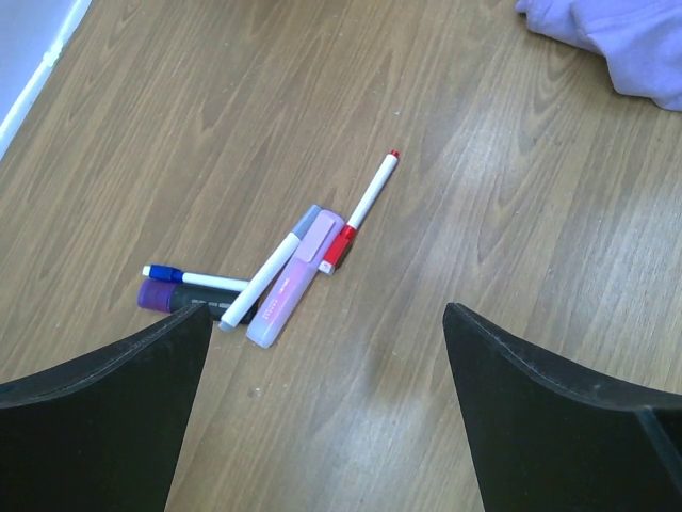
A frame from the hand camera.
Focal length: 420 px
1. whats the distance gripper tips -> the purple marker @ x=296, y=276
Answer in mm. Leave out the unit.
178
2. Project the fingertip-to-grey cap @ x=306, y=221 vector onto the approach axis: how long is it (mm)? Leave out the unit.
159
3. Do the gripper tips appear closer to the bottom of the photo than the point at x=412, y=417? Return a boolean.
False
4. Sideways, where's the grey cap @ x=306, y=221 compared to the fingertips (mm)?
left by 24
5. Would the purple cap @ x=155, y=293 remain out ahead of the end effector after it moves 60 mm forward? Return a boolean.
True
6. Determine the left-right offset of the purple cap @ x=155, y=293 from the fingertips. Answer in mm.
left by 154
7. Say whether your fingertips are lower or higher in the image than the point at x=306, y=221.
Lower
